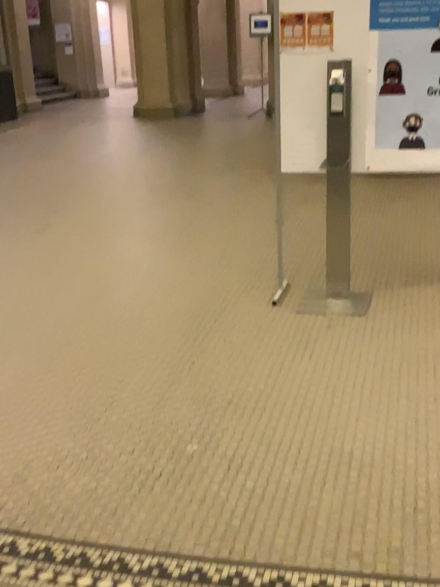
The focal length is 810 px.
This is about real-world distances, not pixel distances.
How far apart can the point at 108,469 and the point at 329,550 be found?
93cm

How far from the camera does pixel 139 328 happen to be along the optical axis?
4.34 m

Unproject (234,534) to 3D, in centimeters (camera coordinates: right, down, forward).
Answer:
(5, 77, 257)

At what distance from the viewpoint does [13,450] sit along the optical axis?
10.4 feet

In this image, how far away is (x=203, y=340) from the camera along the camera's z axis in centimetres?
419

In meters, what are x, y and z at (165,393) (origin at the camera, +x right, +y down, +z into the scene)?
(-0.24, 0.45, 3.62)

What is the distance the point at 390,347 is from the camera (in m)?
4.04

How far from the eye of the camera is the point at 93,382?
3.76m

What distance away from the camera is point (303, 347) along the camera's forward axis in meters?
4.06

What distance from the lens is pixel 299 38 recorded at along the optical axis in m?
4.36

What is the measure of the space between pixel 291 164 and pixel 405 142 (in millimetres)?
640

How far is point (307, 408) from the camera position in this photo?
3.42 meters

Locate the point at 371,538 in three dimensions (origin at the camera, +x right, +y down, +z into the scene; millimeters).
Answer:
(477, 770, 2510)

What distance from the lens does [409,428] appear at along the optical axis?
3215 mm
